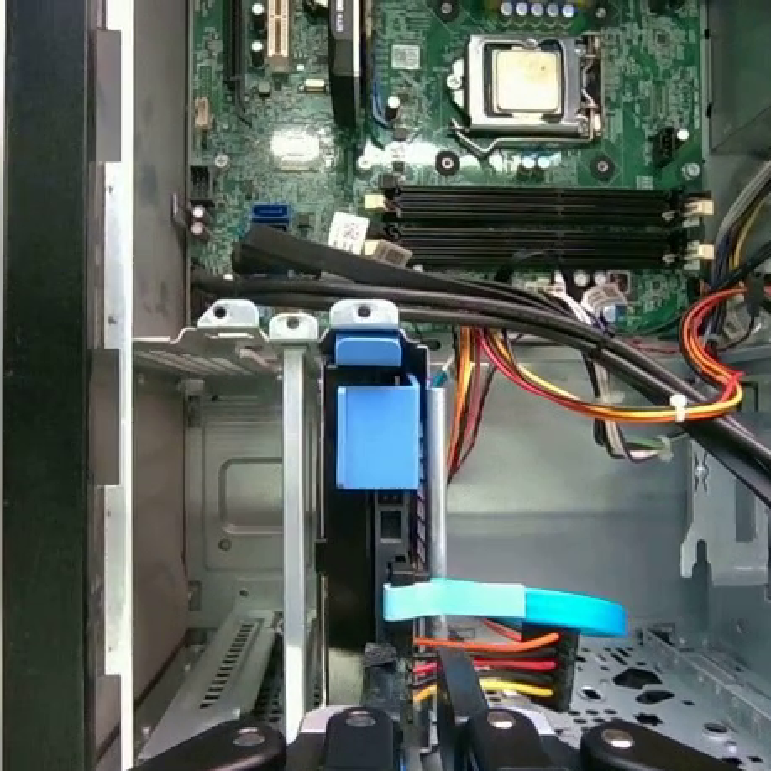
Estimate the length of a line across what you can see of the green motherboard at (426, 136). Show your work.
True size ≈ 24.4 cm
Edge pixels: (190, 136), (699, 136)
Apparent size = 699 - 190 = 509 px
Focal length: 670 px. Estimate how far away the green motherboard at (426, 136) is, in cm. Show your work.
Depth = focal length * true size / apparent size = 670 * 24.4 / 509 = 32.1 cm
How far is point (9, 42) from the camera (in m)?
0.148
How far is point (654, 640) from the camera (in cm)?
30.9
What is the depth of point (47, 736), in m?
0.147
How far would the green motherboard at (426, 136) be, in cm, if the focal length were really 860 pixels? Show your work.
Depth = focal length * true size / apparent size = 860 * 24.4 / 509 = 41.2 cm
